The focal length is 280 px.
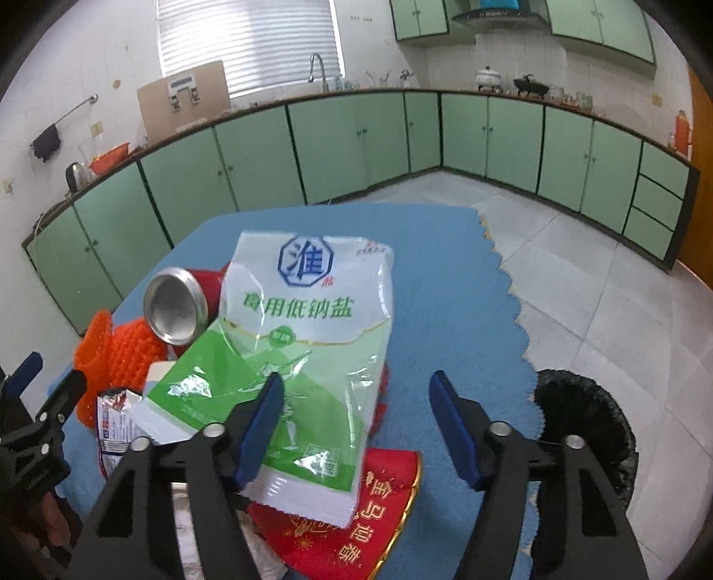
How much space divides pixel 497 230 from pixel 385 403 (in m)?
1.493

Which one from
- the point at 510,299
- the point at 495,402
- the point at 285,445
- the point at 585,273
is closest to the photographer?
the point at 285,445

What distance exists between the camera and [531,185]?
63.96 inches

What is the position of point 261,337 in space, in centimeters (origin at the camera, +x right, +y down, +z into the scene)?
(-5.6, 2.0, 15.3)

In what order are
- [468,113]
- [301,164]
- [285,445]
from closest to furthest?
[285,445], [301,164], [468,113]

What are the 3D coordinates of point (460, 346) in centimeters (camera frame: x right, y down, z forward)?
(8.5, 3.4, 21.0)

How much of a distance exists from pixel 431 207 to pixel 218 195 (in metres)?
1.353

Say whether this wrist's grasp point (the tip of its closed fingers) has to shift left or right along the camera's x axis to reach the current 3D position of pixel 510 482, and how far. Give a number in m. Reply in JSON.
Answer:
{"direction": "right", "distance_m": 0.037}

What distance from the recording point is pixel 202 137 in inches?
42.41

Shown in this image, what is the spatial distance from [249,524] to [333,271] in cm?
16.3

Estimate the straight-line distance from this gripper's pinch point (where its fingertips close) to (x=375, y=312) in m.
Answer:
0.038

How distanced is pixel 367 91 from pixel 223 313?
1.954m

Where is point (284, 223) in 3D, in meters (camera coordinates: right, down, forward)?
(-0.122, -0.135, 0.437)

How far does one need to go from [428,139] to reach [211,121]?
1711 millimetres

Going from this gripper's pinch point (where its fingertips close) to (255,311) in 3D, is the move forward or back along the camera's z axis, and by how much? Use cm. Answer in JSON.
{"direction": "forward", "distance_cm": 3.4}

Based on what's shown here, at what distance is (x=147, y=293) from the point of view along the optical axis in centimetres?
14.7

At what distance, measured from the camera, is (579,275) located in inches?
39.75

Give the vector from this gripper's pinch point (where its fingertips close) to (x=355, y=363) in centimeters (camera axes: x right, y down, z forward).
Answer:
(-0.2, -0.8, 0.1)

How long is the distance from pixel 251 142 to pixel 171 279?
1.497 m

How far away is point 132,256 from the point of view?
1.132 meters

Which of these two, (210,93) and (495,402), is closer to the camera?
(495,402)

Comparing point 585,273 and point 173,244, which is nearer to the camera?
point 585,273

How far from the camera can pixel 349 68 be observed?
1.713 meters

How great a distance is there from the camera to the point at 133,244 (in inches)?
43.66

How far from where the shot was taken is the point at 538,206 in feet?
5.179

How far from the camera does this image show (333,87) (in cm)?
175.4

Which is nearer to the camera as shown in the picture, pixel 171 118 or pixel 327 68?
pixel 171 118
